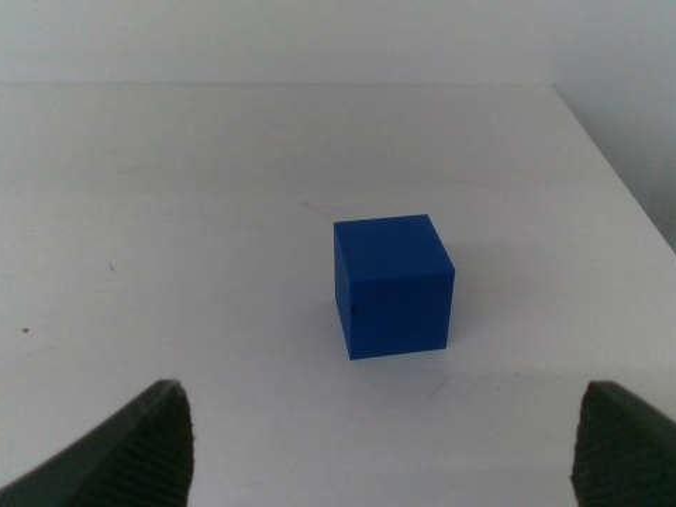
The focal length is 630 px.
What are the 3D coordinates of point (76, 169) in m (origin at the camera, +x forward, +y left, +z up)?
(0.482, 0.196, 0.063)

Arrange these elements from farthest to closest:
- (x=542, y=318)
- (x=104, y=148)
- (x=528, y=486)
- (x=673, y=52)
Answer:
1. (x=673, y=52)
2. (x=104, y=148)
3. (x=542, y=318)
4. (x=528, y=486)

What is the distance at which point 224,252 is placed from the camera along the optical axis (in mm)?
391

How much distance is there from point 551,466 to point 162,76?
521mm

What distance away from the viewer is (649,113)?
2.083 feet

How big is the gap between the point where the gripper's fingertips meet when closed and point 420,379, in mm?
189

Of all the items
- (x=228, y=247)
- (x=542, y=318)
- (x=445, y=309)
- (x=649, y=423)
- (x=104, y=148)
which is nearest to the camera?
(x=649, y=423)

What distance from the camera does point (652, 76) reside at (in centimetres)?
61.4

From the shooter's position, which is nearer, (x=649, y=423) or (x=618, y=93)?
(x=649, y=423)

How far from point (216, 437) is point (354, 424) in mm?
60

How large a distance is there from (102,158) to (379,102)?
0.817ft

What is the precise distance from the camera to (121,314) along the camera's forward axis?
343 mm

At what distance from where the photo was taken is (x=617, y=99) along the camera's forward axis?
62.9 cm

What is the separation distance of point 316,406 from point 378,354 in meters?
0.043

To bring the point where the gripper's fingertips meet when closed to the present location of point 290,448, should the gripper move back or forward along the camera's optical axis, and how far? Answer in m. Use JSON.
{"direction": "forward", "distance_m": 0.151}

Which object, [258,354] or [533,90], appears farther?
[533,90]

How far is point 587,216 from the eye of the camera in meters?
0.421

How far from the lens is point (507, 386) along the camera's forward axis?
0.974 ft

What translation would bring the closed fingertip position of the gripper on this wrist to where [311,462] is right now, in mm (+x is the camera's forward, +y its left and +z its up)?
(145, 19, -54)

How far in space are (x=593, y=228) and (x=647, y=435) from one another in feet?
1.111

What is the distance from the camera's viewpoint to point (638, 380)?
0.298 m

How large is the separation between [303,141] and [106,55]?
9.38 inches

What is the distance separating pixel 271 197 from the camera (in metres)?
0.447

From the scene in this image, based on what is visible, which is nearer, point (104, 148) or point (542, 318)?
point (542, 318)

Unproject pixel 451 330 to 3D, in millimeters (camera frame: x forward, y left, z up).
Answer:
(331, -59, -40)

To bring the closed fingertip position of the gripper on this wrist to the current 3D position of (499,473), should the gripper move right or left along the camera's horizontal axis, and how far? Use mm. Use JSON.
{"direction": "right", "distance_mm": 57}

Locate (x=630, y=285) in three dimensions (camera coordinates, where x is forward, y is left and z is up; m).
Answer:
(0.358, -0.165, -0.018)
